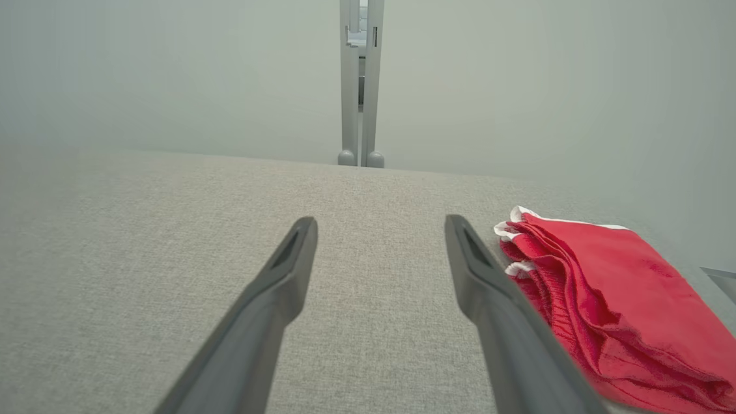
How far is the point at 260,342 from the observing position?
72mm

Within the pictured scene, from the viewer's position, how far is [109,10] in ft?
2.004

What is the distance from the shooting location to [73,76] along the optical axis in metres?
0.692

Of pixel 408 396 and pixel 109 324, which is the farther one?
pixel 109 324

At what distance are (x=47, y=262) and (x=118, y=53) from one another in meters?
0.600

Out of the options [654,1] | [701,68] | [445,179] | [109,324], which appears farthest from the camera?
[701,68]

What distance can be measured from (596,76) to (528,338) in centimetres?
75.2

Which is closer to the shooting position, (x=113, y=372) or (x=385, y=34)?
(x=113, y=372)

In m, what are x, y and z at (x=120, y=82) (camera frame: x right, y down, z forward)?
(-0.553, -0.278, 0.696)

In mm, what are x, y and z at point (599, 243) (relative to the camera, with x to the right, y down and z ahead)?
(198, 31, 270)

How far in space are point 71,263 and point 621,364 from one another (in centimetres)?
42.2

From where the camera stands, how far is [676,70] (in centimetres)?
59.3

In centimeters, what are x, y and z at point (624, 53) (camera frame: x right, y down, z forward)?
(49.3, -29.4, 58.8)

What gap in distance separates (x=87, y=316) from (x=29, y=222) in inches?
6.56

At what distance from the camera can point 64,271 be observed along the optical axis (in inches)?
10.22

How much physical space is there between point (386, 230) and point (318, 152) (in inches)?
19.28

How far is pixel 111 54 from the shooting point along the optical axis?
660 millimetres

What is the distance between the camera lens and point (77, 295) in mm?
241

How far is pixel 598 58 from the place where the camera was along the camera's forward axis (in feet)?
1.967

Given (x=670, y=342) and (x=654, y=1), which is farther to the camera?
(x=654, y=1)

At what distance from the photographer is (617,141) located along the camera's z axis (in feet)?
2.261

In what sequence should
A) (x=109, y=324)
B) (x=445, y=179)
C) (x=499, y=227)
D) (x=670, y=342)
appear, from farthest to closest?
(x=445, y=179) > (x=499, y=227) > (x=109, y=324) > (x=670, y=342)

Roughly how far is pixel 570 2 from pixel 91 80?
100.3cm
